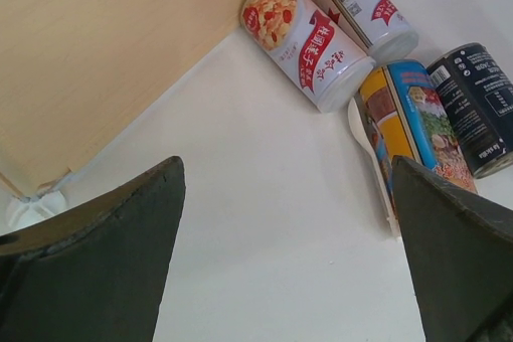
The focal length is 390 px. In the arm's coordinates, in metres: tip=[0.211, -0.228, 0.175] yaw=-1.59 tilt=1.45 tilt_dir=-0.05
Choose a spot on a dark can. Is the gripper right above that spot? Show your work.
Dark can: at (498, 129)
Where the gripper would land: (234, 264)
Gap right in the picture ≈ 0.205 m
Gap up in the picture ≈ 0.104 m
Picture right, in the arm's axes = (cos(yaw), sin(yaw)) = (cos(-1.59), sin(-1.59)) = (-0.019, -1.000)
Picture up, in the arm's axes = (-sin(yaw), cos(yaw)) = (1.000, -0.019)
Move = gap right × picture right + gap up × picture up = 0.205 × (-0.019, -1.000) + 0.104 × (1.000, -0.019) = (0.100, -0.207) m
New position = tip + move = (0.211, -0.228) + (0.100, -0.207) = (0.311, -0.435) m
Length of the move = √(0.100² + (-0.207)²) = 0.230 m
Lined up (within 0.02 m)? 0.230 ≥ 0.02, so no
